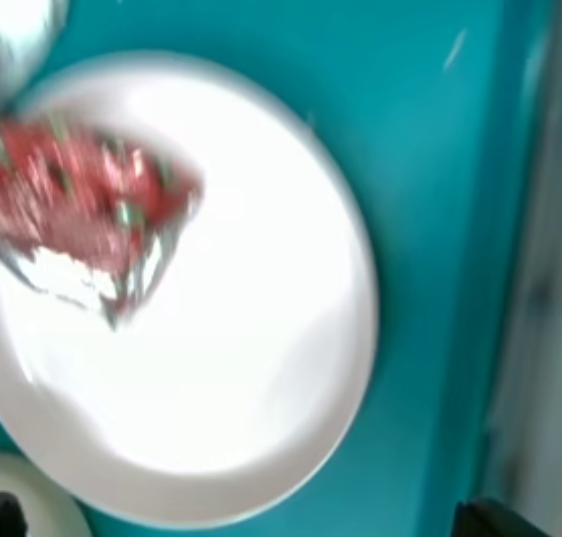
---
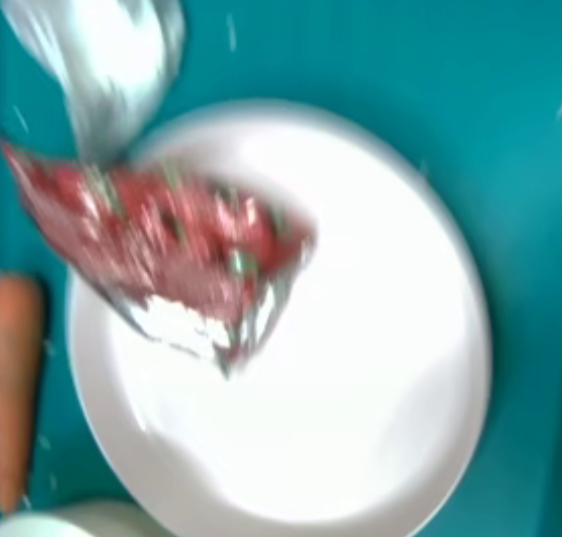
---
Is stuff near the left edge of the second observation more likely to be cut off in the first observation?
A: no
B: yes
B

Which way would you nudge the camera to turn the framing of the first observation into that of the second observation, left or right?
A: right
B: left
B

